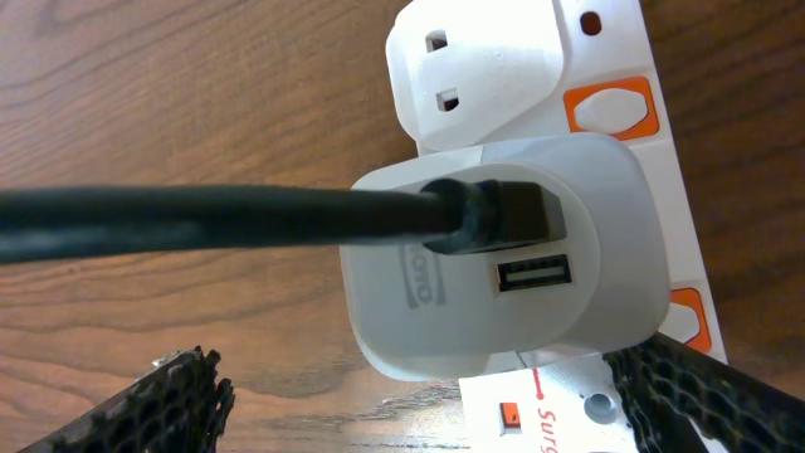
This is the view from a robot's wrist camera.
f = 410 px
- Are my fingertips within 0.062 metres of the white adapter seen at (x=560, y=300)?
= Yes
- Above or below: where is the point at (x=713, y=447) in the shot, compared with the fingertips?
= Below
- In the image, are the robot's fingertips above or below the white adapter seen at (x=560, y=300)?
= Below
